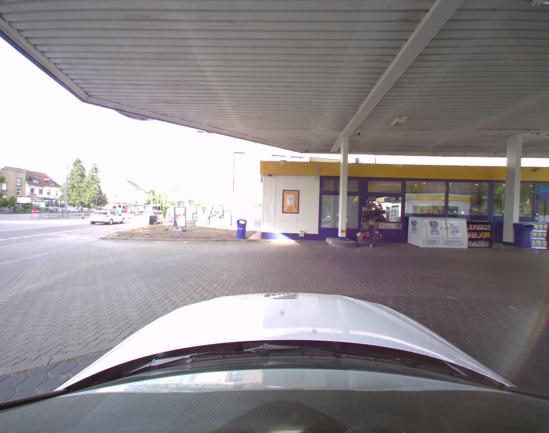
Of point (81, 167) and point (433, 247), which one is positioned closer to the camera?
point (433, 247)

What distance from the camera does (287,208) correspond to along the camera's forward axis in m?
9.34

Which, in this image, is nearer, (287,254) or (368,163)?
(287,254)

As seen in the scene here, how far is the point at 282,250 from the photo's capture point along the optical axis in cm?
747

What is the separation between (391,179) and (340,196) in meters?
2.69

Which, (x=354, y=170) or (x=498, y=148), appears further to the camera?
(x=498, y=148)

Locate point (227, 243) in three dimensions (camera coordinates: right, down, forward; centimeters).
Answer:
(-226, 123, 909)

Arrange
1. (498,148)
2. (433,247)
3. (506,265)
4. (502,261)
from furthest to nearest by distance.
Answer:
(498,148) > (433,247) > (502,261) > (506,265)

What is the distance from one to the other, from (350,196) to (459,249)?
4525 millimetres

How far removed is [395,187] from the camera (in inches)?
475

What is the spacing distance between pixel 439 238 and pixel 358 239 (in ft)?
10.7

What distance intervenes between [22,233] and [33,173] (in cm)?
8529

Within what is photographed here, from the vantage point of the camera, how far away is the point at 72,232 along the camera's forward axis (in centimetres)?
1466

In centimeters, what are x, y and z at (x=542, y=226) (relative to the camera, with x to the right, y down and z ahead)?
(1096, 45, 852)

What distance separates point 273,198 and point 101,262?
645 centimetres

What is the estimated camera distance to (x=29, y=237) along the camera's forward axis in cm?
1209

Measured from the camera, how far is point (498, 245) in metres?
8.32

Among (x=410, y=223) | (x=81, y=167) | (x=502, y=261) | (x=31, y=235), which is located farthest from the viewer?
(x=81, y=167)

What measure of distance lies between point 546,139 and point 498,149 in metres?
1.54

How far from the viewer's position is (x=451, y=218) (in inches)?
328

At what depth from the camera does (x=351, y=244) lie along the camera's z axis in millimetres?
7812

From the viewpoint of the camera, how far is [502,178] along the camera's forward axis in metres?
8.94

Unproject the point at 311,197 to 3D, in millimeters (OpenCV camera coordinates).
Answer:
(1508, -809, 9352)
